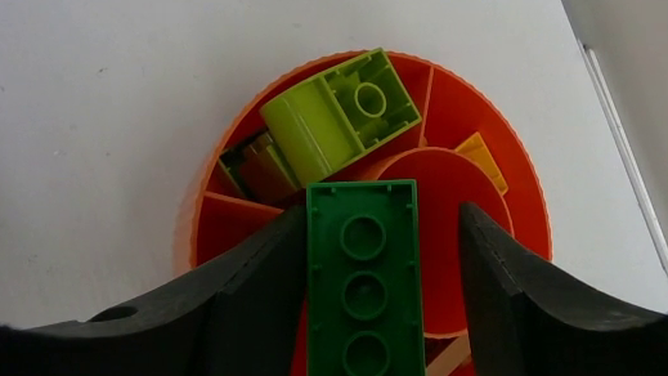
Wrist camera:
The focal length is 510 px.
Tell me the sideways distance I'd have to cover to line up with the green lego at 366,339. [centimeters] 0.4 centimetres to the left, approximately.
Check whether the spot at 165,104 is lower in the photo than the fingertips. No.
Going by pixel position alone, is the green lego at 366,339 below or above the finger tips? The green lego at 366,339 appears below the finger tips in the shot.
